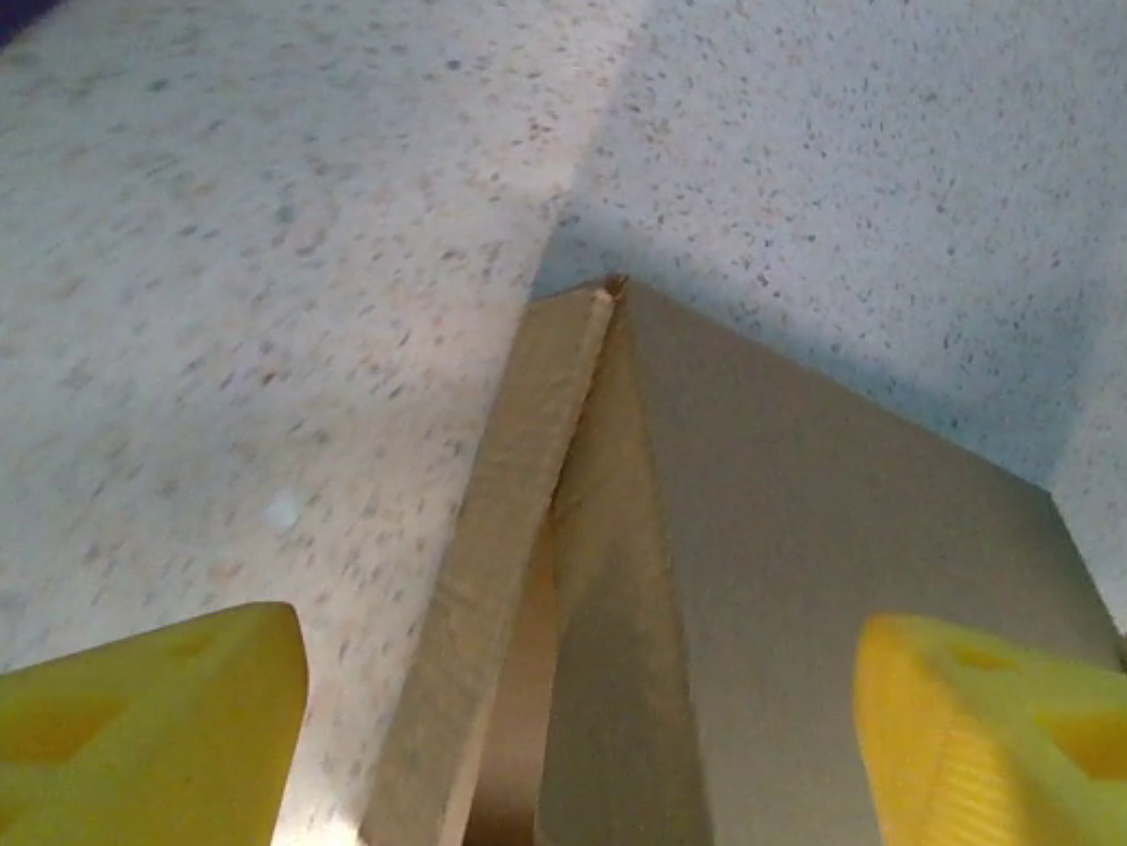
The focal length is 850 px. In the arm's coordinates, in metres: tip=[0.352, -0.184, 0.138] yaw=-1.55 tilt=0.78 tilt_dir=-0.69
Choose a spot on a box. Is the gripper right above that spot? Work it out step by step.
Box: at (805, 520)
Where the gripper would land: (292, 527)
Offset right in the picture ≈ 0.096 m
Offset up in the picture ≈ 0.003 m
Picture right, in the arm's axes = (cos(yaw), sin(yaw)) = (cos(-1.55), sin(-1.55)) = (0.021, -1.000)
Picture up, in the arm's axes = (-sin(yaw), cos(yaw)) = (1.000, 0.021)
Move = offset right · picture right + offset up · picture up = 0.096 · (0.021, -1.000) + 0.003 · (1.000, 0.021) = (0.005, -0.096) m
Target = tip + move = (0.352, -0.184) + (0.005, -0.096) = (0.357, -0.280) m
Length of the move = √(0.005² + (-0.096)²) = 0.096 m
Lined up (within 0.02 m)? 0.096 ≥ 0.02, so no
